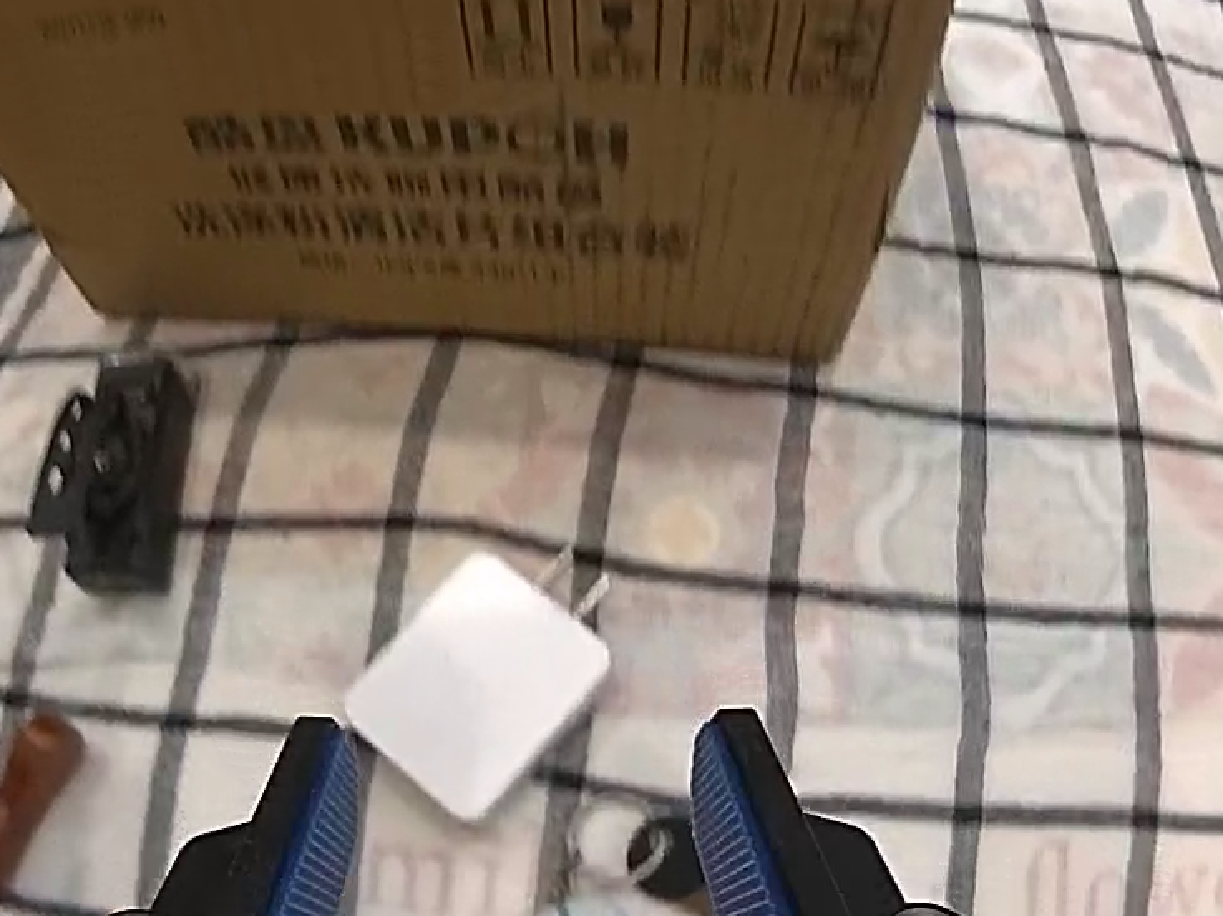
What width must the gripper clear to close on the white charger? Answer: Just about 5.4 cm.
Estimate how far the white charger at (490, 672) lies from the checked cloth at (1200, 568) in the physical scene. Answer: Just about 20.6 cm.
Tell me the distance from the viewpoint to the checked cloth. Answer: That's 25.0 cm.
